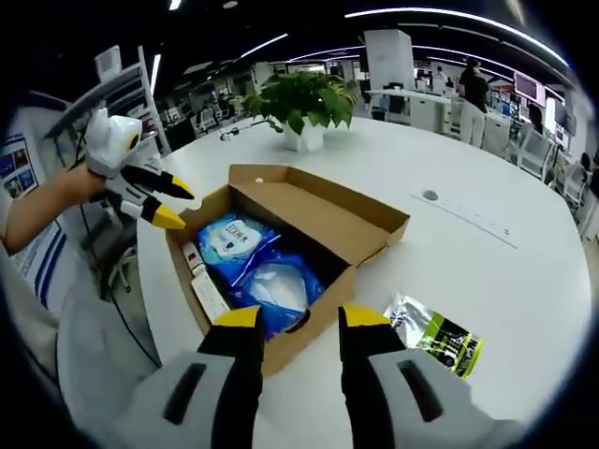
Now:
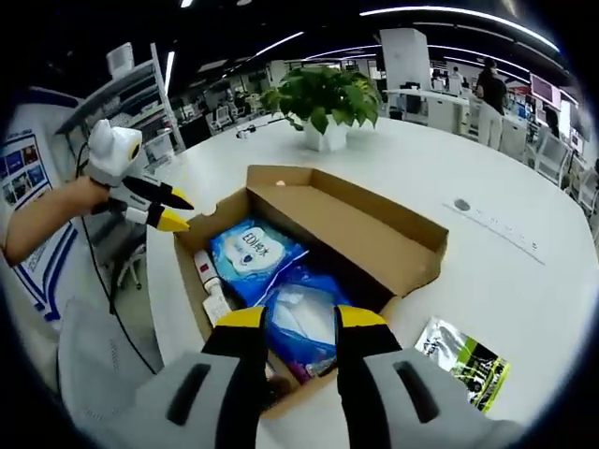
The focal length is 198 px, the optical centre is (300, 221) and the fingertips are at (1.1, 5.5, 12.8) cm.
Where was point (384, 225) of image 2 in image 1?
[348, 213]
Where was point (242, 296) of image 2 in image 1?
[225, 275]
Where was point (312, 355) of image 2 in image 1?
[283, 321]
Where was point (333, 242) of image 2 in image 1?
[300, 226]
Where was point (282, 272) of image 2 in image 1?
[258, 253]
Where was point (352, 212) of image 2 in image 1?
[321, 203]
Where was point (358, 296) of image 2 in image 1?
[323, 271]
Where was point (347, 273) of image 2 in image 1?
[313, 252]
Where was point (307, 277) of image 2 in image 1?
[279, 257]
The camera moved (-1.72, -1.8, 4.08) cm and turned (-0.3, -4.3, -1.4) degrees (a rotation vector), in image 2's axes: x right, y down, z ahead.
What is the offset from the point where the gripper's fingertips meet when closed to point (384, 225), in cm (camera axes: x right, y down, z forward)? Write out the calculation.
Same point in image 1: (348, 213)
Lens distortion: too large to triangulate
Estimated depth ~ 28.9 cm
Right of the camera ~ 13.0 cm
Down from the camera ~ 0.7 cm
Offset = (right, down, depth) - fingertips = (13.0, 0.7, 28.9) - (1.1, 5.5, 12.8) = (11.9, -4.8, 16.1) cm
If I closed now, would that point be between the fingertips? no
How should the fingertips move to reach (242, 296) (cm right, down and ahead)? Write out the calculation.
Same point in image 1: (225, 275)
Lens distortion: too large to triangulate
Estimated depth ~ 21.0 cm
Right of the camera ~ -6.7 cm
Down from the camera ~ 8.7 cm
Offset = (right, down, depth) - fingertips = (-6.7, 8.7, 21.0) - (1.1, 5.5, 12.8) = (-7.8, 3.2, 8.2) cm
If I closed now, would that point be between the fingertips? no
